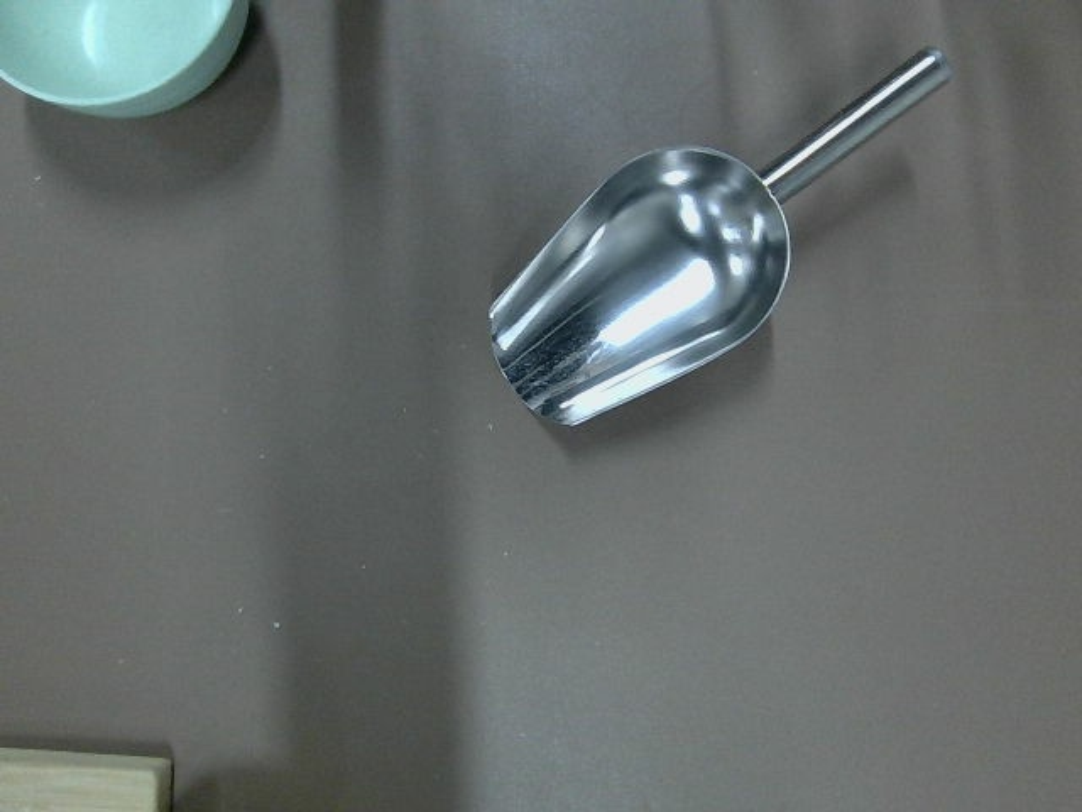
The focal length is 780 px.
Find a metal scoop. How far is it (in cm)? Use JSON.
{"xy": [666, 269], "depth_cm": 36.5}
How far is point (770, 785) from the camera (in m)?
0.37
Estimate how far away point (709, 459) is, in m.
0.38
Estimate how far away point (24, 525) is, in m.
0.39
